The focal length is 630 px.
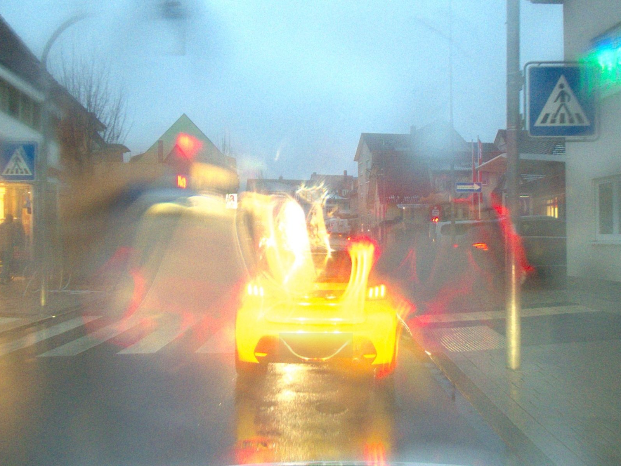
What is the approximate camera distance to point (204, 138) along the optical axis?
70.0 m

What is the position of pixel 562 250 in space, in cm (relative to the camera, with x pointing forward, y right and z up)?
(1461, 593, -39)

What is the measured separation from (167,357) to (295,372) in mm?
2453

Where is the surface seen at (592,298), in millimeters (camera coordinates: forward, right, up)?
(11725, 5322, -1168)

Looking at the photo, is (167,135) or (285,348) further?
(167,135)

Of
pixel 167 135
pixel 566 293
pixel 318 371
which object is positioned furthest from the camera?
pixel 167 135

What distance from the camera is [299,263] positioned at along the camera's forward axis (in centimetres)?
610

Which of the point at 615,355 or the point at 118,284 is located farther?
the point at 118,284

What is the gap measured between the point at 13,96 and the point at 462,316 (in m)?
21.2

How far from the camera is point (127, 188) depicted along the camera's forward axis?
3510cm

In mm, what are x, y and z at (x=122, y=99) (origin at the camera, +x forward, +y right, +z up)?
(17829, -5313, 3592)

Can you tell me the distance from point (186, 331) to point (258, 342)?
4.09m

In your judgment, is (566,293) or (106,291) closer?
(566,293)

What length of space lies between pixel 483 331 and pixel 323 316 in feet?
13.1

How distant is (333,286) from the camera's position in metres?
6.08

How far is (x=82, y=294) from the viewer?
1571cm

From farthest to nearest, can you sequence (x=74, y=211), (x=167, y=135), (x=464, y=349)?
(x=167, y=135), (x=74, y=211), (x=464, y=349)

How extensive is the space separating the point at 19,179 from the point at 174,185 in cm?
2490

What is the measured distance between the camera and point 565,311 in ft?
34.6

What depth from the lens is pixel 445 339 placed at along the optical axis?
8.81 meters

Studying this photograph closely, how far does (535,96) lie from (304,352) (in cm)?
363

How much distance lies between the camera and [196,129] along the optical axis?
6988cm

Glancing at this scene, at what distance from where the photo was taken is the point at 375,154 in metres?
64.4
